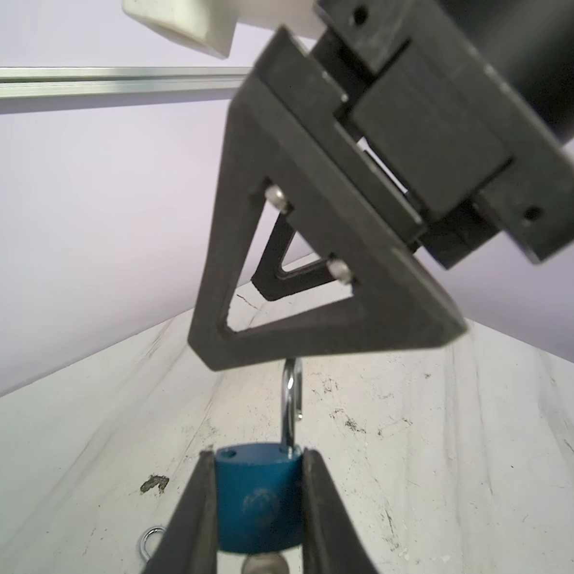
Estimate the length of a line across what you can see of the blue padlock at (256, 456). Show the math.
Actual span ~ 2.4 cm
Endpoints: (215, 456), (301, 456)
Span in pixels = 301 - 215 = 86 px
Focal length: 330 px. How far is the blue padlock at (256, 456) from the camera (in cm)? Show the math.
Depth = focal length * actual span / span in pixels = 330 * 2.4 / 86 = 9.2 cm
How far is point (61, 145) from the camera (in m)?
0.458
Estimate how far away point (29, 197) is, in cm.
45.7
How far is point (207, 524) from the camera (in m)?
0.072
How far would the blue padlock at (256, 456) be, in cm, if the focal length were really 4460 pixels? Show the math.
Depth = focal length * actual span / span in pixels = 4460 * 2.4 / 86 = 124.5 cm
